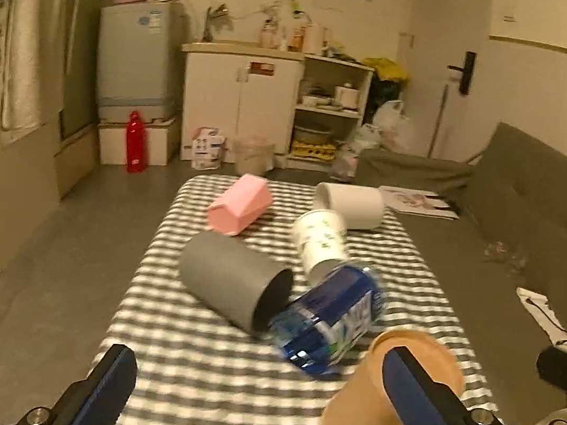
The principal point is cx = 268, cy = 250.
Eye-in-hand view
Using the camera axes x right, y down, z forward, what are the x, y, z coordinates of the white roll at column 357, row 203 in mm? (148, -82, 467)
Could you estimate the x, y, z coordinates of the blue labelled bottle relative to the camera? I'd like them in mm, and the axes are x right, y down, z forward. (49, 51, 242)
